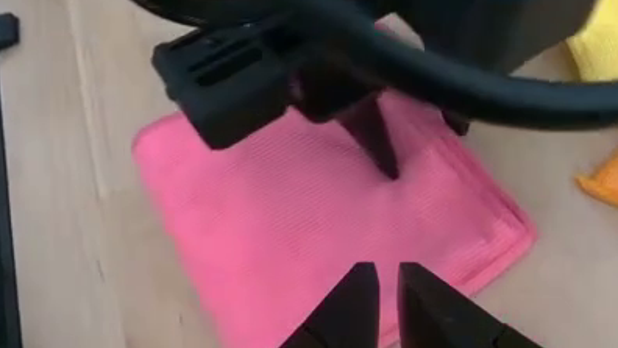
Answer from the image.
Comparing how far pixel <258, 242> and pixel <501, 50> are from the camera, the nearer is pixel <501, 50>.
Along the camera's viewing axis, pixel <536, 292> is 21 centimetres out.
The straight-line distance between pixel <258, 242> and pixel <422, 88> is 18 centimetres.
